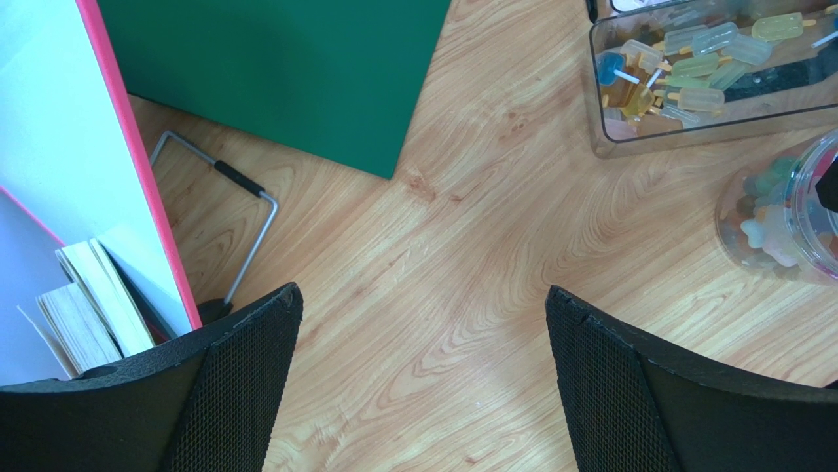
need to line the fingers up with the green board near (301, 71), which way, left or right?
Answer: Left
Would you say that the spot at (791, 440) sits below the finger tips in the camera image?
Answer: Yes
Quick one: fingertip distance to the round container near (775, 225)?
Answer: 20.9 centimetres
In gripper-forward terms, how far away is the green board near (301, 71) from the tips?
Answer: 25.4 centimetres
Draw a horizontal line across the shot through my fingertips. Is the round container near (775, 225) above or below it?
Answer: Above
